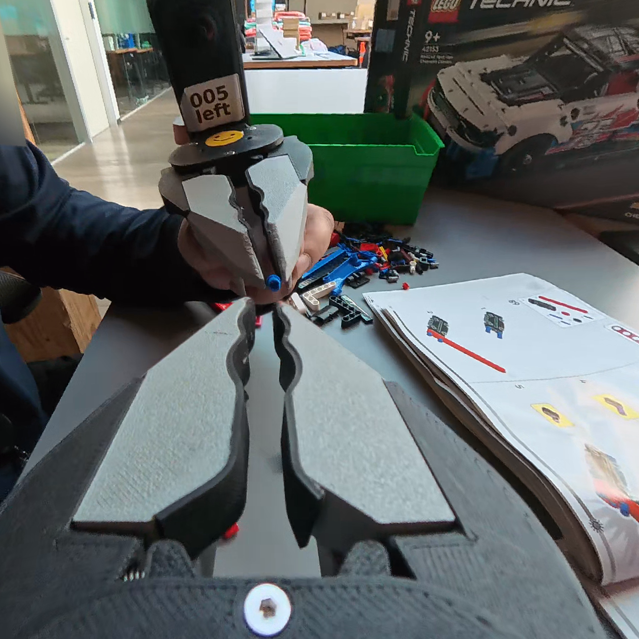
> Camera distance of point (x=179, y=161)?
234 mm
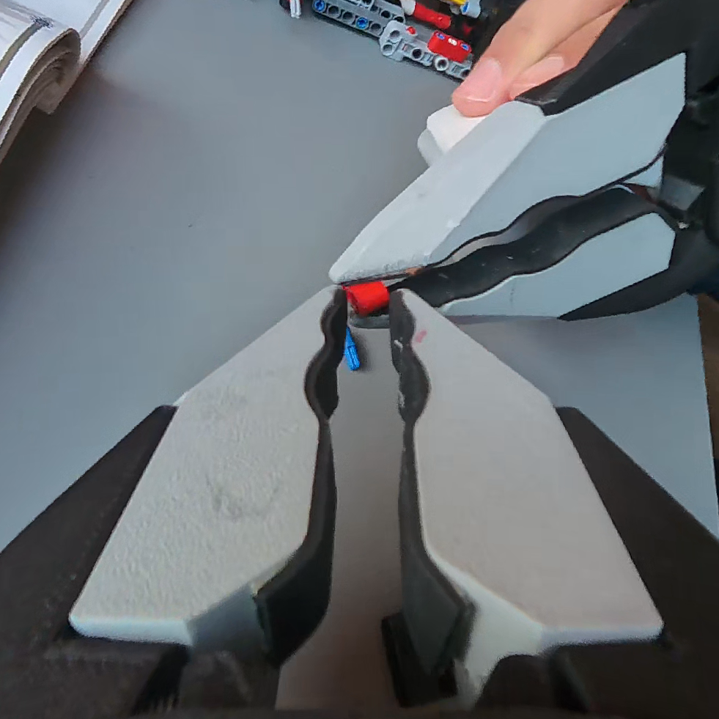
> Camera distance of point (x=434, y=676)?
156 mm
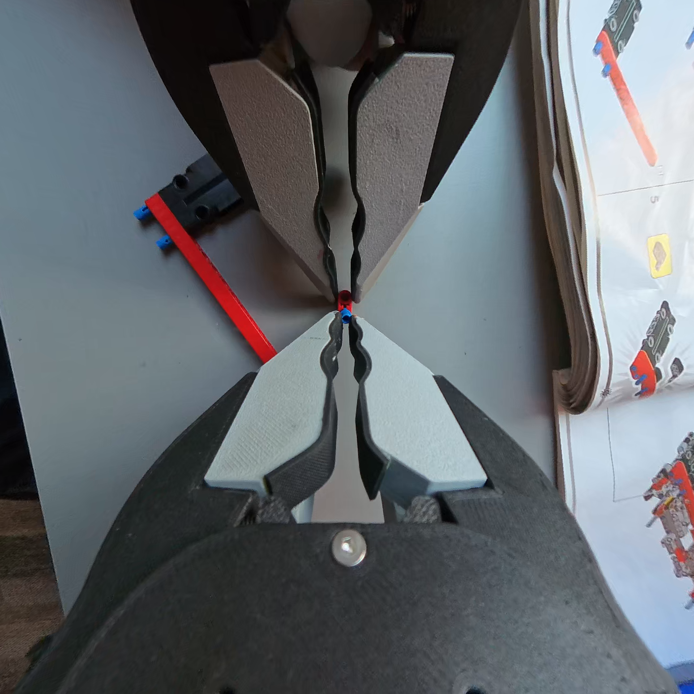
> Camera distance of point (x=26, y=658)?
936 mm
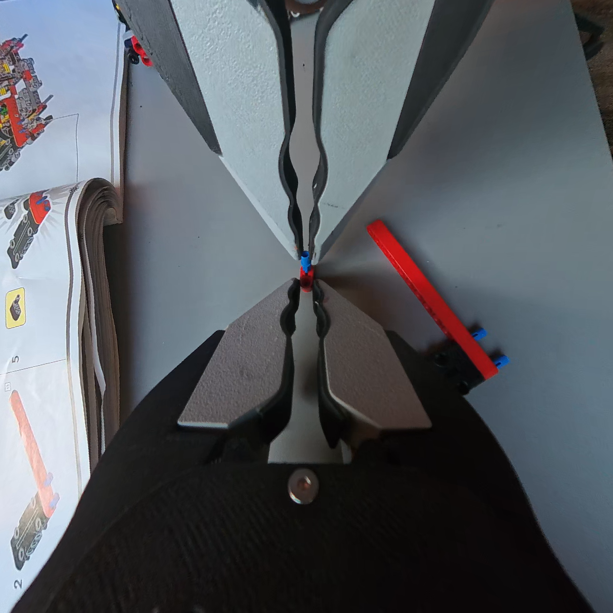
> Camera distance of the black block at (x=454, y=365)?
129 mm
